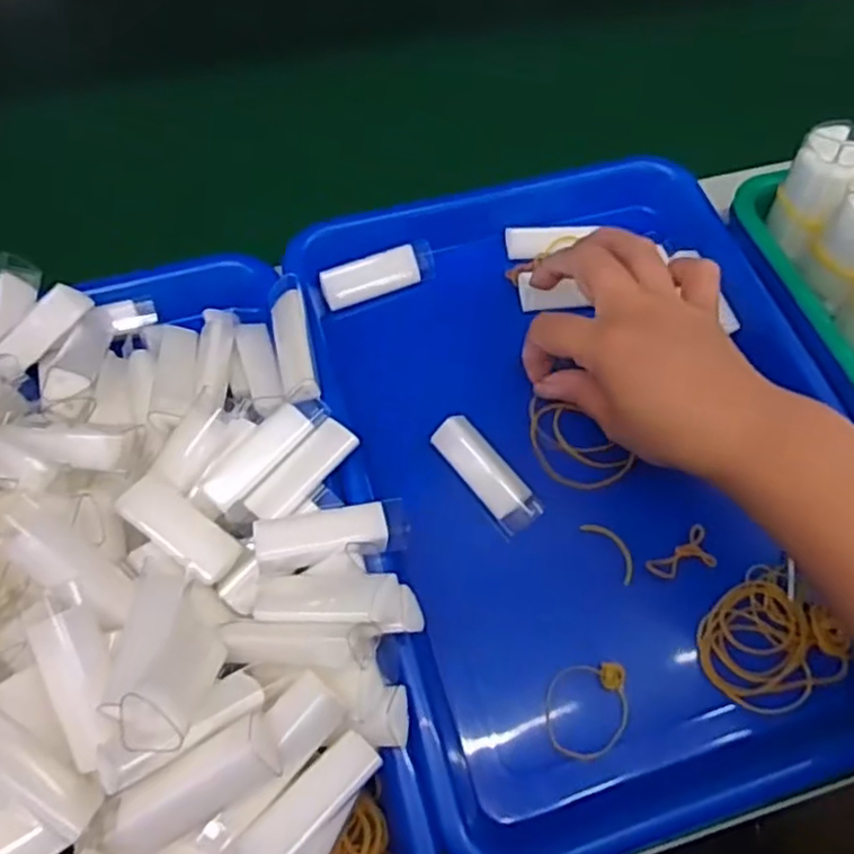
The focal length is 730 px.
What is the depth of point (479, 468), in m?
0.357
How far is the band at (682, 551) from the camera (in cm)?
34.9
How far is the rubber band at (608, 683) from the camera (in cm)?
31.8
